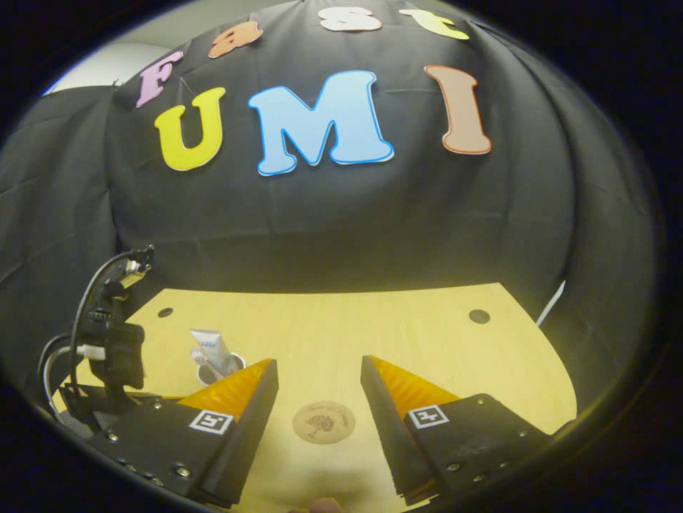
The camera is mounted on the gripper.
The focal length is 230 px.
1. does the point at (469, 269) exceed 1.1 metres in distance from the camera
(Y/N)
N
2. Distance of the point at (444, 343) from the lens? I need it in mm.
about 404 millimetres
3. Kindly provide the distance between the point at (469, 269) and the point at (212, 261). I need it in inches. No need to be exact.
about 32 inches
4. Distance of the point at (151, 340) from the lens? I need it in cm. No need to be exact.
about 39 centimetres
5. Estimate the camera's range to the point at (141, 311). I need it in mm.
about 513 millimetres
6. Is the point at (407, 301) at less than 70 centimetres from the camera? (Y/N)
Y
